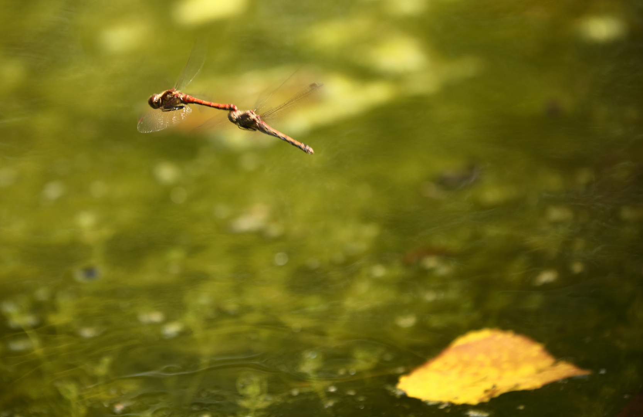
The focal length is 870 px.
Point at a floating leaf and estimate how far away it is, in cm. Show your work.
Position in the image: (486, 369)
Edge pixels: (399, 381), (588, 371)
Size in pixels = √((588 − 399)² + (381 − 371)²) = 189 px
Actual size ≈ 6.3 cm
Distance from the camera = focal length × actual size ÷ size in pixels = 870 × 6.3 ÷ 189 = 29.0 cm
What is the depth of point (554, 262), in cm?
33.2
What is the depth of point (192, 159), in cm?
39.8
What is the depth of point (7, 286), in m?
0.334
